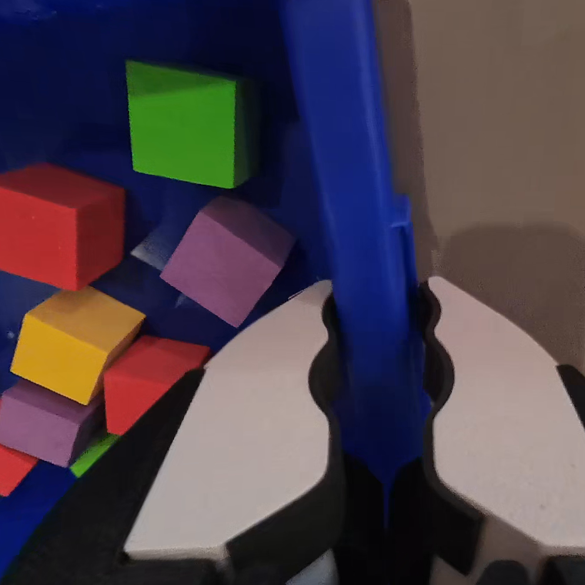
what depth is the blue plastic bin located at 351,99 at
It's roughly 8.9 cm from the lens.
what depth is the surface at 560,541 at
It's roughly 5.5 cm from the lens.
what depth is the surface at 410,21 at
It's roughly 12.5 cm from the lens.
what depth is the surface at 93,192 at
It's roughly 15.4 cm from the lens.
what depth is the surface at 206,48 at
It's roughly 13.9 cm from the lens.
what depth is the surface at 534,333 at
It's roughly 15.1 cm from the lens.
